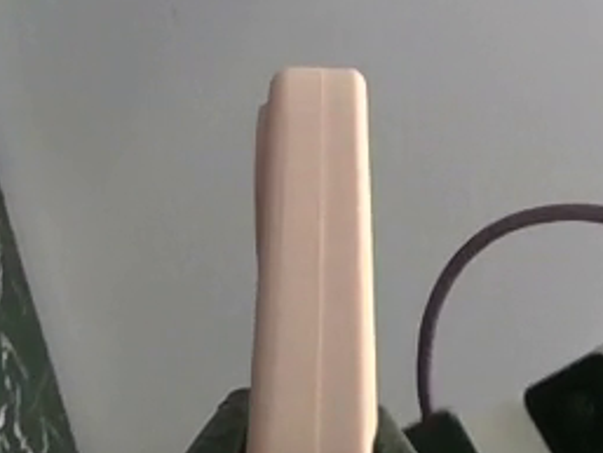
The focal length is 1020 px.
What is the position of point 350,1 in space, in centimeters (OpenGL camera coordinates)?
(3.7, 16.8, -77.5)

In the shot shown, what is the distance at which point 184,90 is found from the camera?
0.791 meters

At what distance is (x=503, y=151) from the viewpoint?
0.772m

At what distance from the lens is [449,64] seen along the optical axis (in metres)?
0.772

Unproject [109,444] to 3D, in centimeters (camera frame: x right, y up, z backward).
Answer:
(-15.5, -17.6, -81.3)

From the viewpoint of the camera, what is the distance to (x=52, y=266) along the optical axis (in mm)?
801

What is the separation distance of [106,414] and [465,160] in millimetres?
349

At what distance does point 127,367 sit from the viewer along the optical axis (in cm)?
81.2

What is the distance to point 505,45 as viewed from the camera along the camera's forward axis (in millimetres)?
766

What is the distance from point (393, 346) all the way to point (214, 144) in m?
0.210

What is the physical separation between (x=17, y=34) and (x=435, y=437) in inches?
24.28

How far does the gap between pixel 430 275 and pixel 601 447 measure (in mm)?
515

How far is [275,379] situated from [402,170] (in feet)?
2.257

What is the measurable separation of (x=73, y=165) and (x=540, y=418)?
1.904 feet

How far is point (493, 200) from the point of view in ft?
2.550

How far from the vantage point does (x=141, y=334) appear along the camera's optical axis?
2.656ft

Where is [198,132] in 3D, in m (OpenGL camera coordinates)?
(-0.079, 0.071, -0.792)

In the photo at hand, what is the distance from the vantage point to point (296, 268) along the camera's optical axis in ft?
0.362
